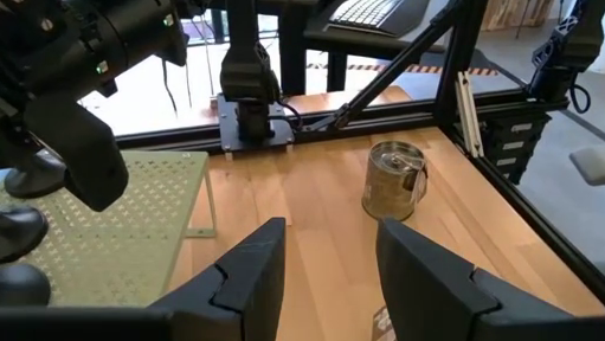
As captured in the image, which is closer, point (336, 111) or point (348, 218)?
point (348, 218)

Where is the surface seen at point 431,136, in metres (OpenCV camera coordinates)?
(0.243, -0.064, 0.727)

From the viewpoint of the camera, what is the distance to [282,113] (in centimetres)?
72.4

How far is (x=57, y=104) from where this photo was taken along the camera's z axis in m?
0.188

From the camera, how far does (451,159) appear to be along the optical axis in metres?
0.674

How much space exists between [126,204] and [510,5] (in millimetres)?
4038

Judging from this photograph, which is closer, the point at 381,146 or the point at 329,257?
the point at 329,257

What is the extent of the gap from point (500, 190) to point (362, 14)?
609mm

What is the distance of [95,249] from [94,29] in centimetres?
19.8

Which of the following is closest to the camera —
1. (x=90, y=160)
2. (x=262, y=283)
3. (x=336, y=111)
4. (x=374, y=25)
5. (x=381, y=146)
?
(x=262, y=283)

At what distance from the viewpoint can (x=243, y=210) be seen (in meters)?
0.570

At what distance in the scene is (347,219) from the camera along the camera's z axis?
21.90 inches

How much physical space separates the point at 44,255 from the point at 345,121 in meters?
0.506

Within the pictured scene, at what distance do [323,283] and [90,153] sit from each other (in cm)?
34.6

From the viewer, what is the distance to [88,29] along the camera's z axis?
225mm

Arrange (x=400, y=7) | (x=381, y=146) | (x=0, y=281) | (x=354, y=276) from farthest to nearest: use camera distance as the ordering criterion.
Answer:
(x=400, y=7) → (x=381, y=146) → (x=354, y=276) → (x=0, y=281)

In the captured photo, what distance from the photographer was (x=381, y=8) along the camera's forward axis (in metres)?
1.045

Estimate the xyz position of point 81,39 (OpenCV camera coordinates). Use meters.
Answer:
(-0.132, -0.078, 0.224)

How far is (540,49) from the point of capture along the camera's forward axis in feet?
2.544

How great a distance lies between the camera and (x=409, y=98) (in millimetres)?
820

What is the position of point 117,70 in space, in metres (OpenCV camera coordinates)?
(-0.124, -0.067, 0.253)

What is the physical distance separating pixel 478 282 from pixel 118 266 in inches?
12.62

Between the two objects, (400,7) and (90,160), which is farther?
(400,7)
